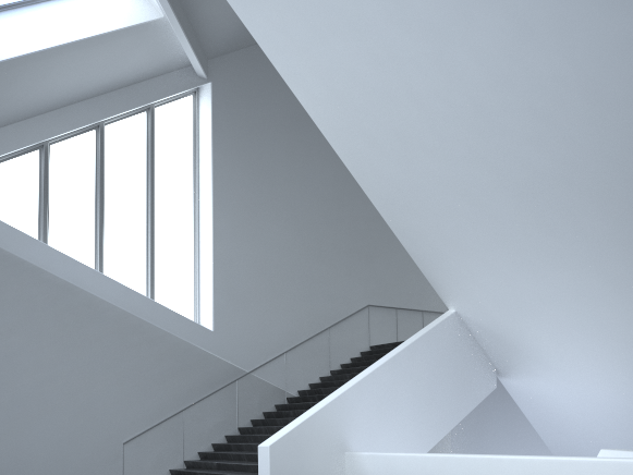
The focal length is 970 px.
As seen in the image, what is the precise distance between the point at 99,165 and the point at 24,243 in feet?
9.30

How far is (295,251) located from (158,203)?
3762mm

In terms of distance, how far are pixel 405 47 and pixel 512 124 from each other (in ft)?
5.52

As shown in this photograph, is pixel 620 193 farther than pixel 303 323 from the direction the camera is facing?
No

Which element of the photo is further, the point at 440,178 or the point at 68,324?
the point at 68,324

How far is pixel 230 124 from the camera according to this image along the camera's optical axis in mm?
23388

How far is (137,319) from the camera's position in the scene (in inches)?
817

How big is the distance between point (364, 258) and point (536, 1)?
53.8ft

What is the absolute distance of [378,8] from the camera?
12097 millimetres

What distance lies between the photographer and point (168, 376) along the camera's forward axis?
2105 cm

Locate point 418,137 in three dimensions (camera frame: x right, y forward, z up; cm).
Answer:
(149, 1411, 145)

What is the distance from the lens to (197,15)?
21.1 meters

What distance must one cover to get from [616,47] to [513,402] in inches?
666

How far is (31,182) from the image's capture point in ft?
66.4

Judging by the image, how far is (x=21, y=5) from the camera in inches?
728

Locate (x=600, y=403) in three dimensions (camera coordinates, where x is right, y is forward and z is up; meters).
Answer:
(5.27, 17.43, -3.07)

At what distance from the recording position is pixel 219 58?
23.5 meters

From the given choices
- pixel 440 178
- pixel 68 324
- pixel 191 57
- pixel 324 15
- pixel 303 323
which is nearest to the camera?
pixel 324 15

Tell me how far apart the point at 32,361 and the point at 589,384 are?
10579 millimetres

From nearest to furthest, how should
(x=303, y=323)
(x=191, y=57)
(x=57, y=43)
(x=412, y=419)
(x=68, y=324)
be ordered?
(x=412, y=419), (x=57, y=43), (x=68, y=324), (x=191, y=57), (x=303, y=323)

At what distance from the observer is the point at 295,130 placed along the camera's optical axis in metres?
24.9

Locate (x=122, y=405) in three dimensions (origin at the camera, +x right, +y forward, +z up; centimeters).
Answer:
(-400, 2016, -349)

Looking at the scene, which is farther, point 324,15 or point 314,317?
point 314,317
